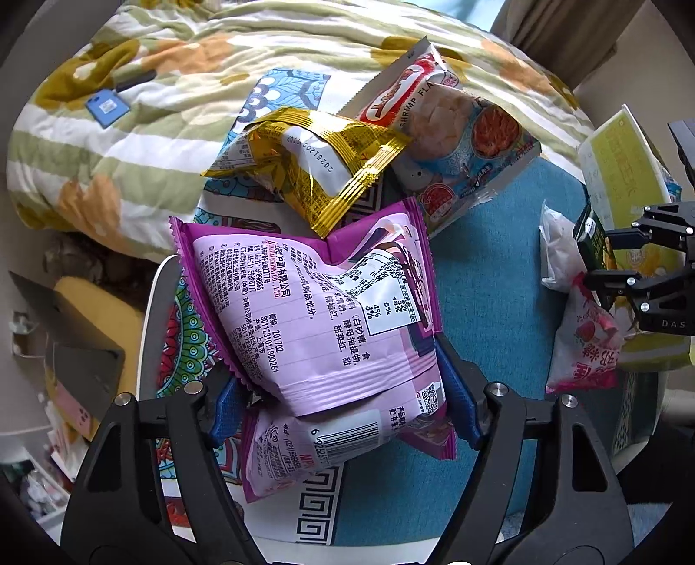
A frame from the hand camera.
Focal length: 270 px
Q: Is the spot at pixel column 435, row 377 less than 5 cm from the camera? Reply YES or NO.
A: NO.
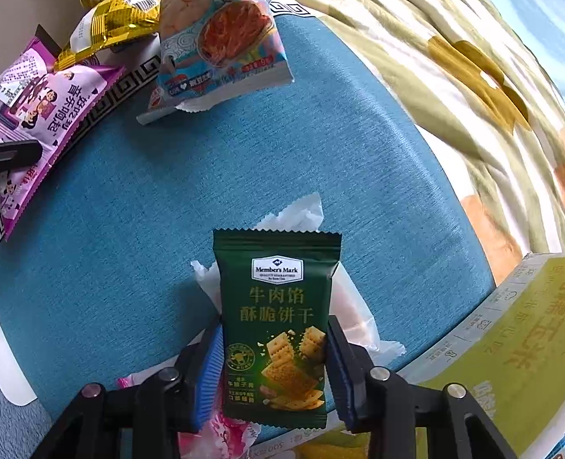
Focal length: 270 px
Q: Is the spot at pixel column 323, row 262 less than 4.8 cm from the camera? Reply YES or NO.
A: NO.
